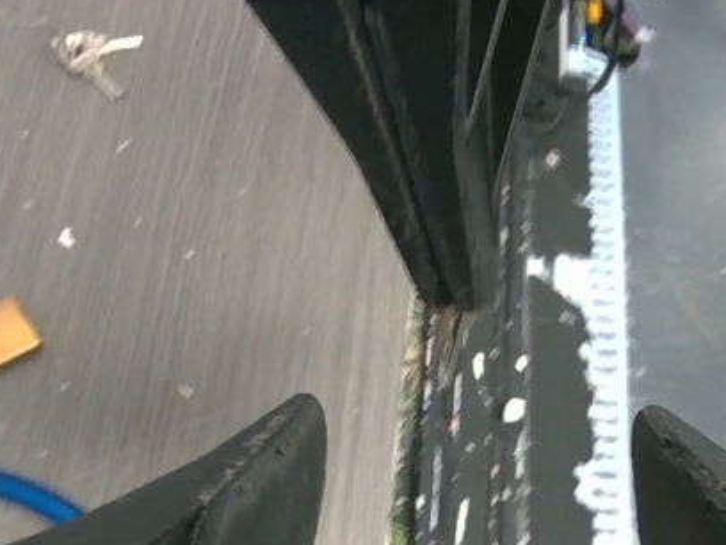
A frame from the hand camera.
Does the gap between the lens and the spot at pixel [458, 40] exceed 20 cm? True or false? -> False
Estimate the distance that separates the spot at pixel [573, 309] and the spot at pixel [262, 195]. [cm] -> 20.2
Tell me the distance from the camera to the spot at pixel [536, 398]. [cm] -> 44.3
